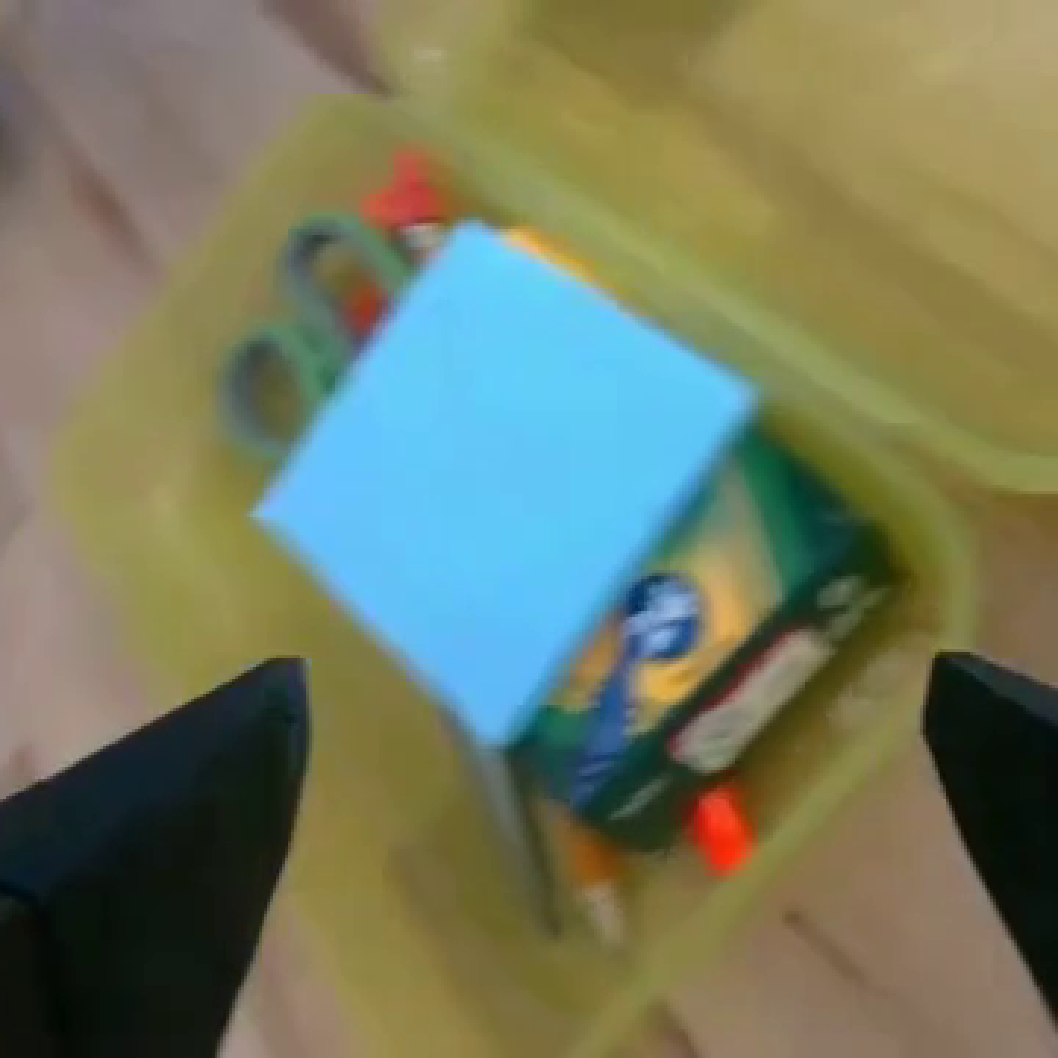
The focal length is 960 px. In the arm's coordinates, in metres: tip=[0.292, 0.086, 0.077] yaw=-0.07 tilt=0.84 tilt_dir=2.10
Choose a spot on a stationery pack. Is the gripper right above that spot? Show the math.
Stationery pack: at (715, 662)
Spot straight below the gripper: (842, 748)
Offset right in the image ≈ -0.011 m
Offset up in the image ≈ 0.012 m
Image right, in the arm's axes = (cos(yaw), sin(yaw)) = (cos(-0.07), sin(-0.07)) = (0.998, -0.070)
Image up, in the arm's axes = (-sin(yaw), cos(yaw)) = (0.070, 0.998)
Move = offset right × image right + offset up × image up = -0.011 × (0.998, -0.070) + 0.012 × (0.070, 0.998) = (-0.010, 0.013) m
New position = tip + move = (0.292, 0.086) + (-0.010, 0.013) = (0.282, 0.099) m
Distance to move = √((-0.010)² + 0.013²) = 0.016 m
Lined up (within 0.02 m)? 0.016 < 0.02, so yes
